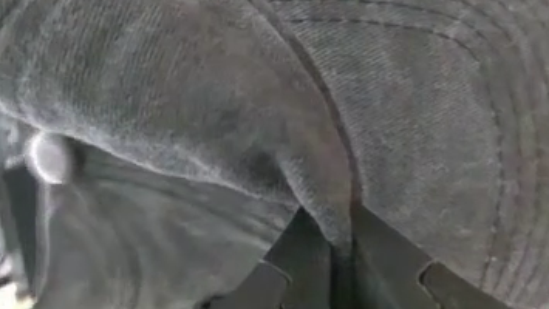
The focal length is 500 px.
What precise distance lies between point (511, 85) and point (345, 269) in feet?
0.253

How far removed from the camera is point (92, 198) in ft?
0.467

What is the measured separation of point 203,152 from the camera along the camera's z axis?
0.352 ft

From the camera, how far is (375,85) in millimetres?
124

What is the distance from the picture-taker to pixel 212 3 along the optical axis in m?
0.107

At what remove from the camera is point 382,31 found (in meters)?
0.122

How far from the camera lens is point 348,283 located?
88 millimetres

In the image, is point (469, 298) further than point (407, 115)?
No

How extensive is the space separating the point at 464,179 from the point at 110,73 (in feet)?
0.309

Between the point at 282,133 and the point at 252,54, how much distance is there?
18 millimetres

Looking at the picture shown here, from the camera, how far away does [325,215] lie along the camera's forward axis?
0.093 metres

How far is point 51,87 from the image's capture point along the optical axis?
109 millimetres

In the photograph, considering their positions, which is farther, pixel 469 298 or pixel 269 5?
pixel 269 5

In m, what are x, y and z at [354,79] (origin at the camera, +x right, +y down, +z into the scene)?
(0.020, -0.018, 0.122)

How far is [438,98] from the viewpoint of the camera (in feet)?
0.423

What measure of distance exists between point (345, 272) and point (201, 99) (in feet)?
0.148

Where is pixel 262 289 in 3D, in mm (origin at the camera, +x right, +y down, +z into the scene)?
(-2, 18, 67)

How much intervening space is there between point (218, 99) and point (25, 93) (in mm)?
43

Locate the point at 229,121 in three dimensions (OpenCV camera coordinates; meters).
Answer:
(-0.009, -0.007, 0.104)

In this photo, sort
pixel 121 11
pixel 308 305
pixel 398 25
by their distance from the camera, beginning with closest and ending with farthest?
pixel 308 305 → pixel 121 11 → pixel 398 25

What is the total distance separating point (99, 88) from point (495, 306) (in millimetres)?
85

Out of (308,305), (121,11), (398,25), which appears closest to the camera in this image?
(308,305)

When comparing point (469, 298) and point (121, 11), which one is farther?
point (121, 11)
